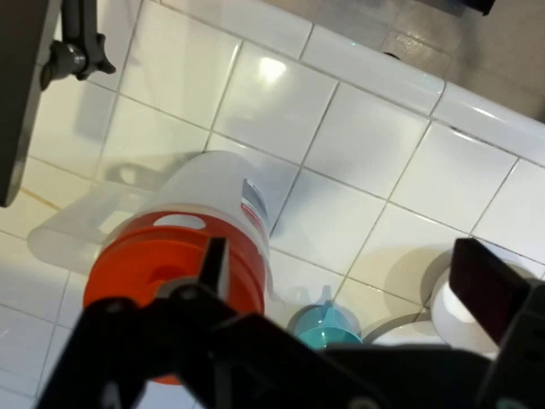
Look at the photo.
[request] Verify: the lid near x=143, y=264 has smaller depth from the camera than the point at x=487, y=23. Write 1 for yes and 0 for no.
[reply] 1
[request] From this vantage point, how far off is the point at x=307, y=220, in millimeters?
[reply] Approx. 504 mm.
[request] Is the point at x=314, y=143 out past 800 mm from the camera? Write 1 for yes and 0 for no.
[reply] 0
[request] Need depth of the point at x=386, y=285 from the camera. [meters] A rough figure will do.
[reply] Approx. 0.53 m.
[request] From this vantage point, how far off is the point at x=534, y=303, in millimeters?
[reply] Approx. 112 mm.
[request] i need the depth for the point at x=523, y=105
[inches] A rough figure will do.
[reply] Approx. 54 in.
